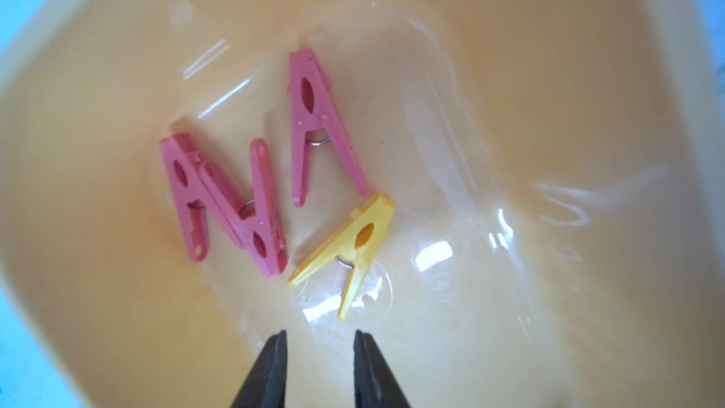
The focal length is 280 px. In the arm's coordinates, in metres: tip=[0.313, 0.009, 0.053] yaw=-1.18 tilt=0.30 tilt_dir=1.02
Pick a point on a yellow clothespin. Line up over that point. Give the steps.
Yellow clothespin: at (353, 242)
Where the gripper would land: (337, 289)
Gap right in the image: about 0.007 m
Gap up in the image: about 0.024 m
Image right, in the arm's axes = (cos(yaw), sin(yaw)) = (cos(-1.18), sin(-1.18)) = (0.381, -0.925)
Image up, in the arm's axes = (-sin(yaw), cos(yaw)) = (0.925, 0.381)
Move = gap right * image right + gap up * image up = 0.007 * (0.381, -0.925) + 0.024 * (0.925, 0.381) = (0.025, 0.003) m
Goal = tip + move = (0.313, 0.009) + (0.025, 0.003) = (0.338, 0.012) m
Length of the move = sqrt(0.025^2 + 0.003^2) = 0.025 m
Lined up before the move (within 0.02 m)? 0.025 >= 0.02, so no
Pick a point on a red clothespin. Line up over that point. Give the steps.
Red clothespin: at (315, 113)
Where the gripper would land: (337, 289)
Gap right in the image: about -0.009 m
Gap up in the image: about 0.074 m
Image right, in the arm's axes = (cos(yaw), sin(yaw)) = (cos(-1.18), sin(-1.18)) = (0.381, -0.925)
Image up, in the arm's axes = (-sin(yaw), cos(yaw)) = (0.925, 0.381)
Move = gap right * image right + gap up * image up = -0.009 * (0.381, -0.925) + 0.074 * (0.925, 0.381) = (0.065, 0.037) m
Goal = tip + move = (0.313, 0.009) + (0.065, 0.037) = (0.378, 0.046) m
Length of the move = sqrt(0.065^2 + 0.037^2) = 0.075 m
Lined up before the move (within 0.02 m)? 0.075 >= 0.02, so no
